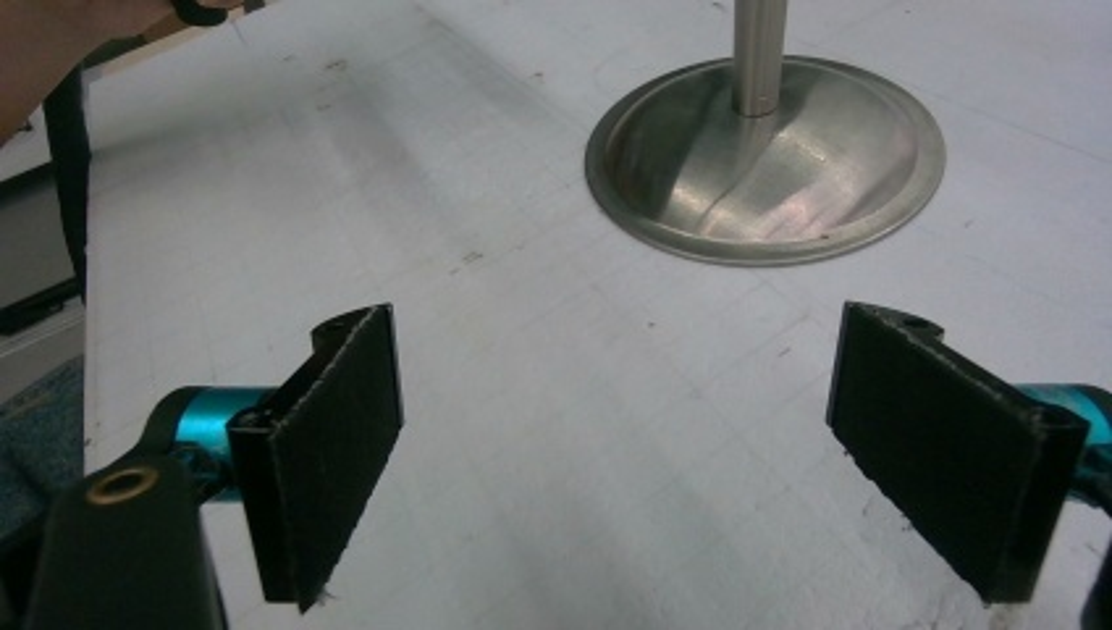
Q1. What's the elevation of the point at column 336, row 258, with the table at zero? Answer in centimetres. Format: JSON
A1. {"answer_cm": 0.0}

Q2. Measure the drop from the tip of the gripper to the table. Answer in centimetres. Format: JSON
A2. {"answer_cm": 6.9}

